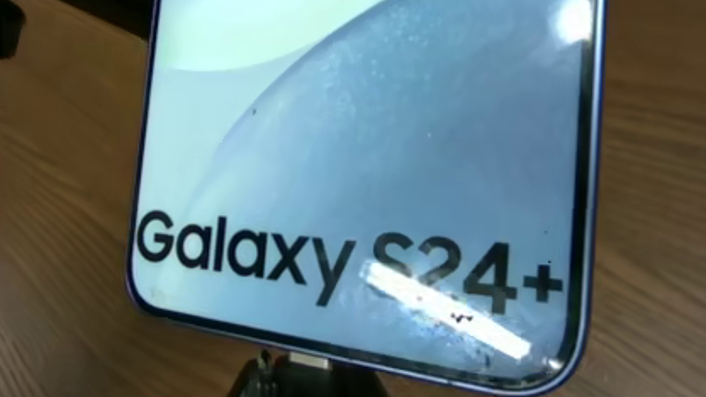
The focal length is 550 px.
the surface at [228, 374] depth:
14 inches
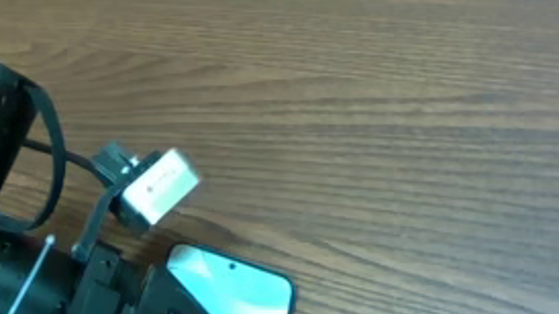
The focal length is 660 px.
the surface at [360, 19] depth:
20 inches
